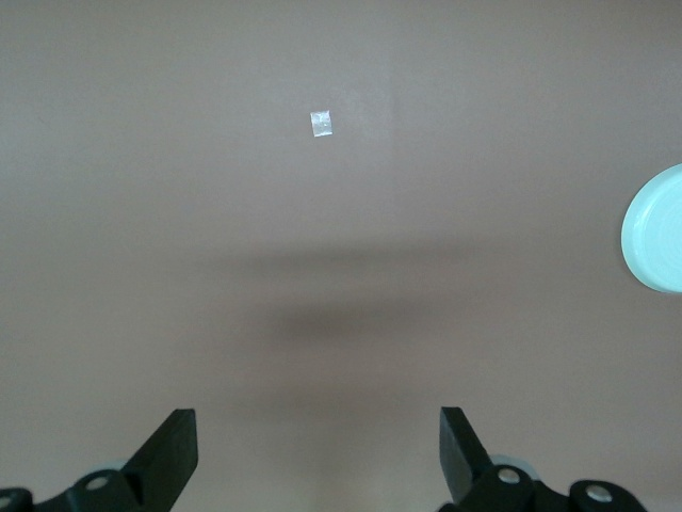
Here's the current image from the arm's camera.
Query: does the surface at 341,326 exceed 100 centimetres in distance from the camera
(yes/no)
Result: no
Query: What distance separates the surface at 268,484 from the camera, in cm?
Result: 65.0 centimetres
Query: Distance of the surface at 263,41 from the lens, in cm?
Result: 50.5 centimetres
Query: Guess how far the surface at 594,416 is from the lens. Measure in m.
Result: 0.617 metres
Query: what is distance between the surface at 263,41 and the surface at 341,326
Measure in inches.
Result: 15.2 inches
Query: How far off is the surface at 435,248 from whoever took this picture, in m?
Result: 0.562 metres
